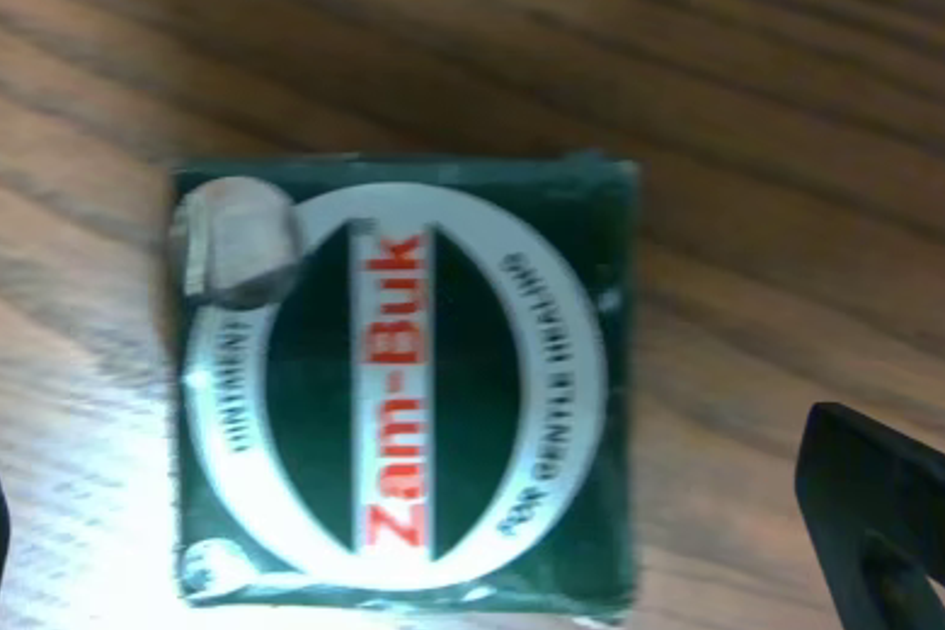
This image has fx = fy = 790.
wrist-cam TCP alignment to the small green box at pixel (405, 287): Right 0 cm and up 2 cm
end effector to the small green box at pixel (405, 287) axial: 2 cm
